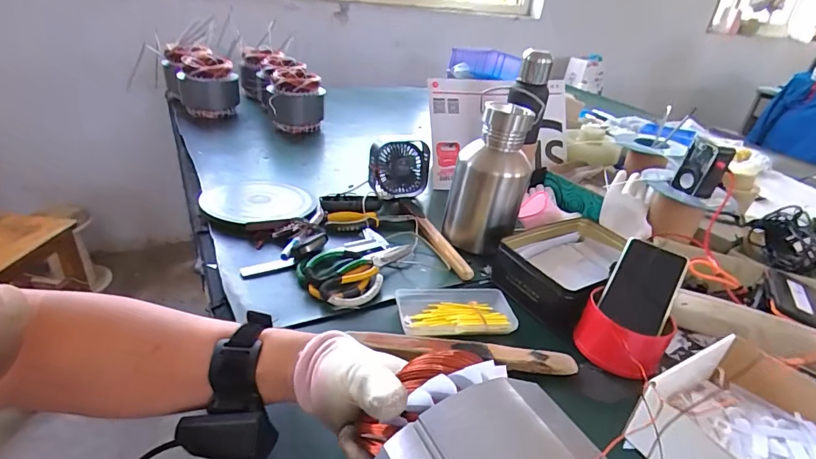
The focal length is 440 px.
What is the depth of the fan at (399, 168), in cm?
85.9
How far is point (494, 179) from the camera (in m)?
0.680
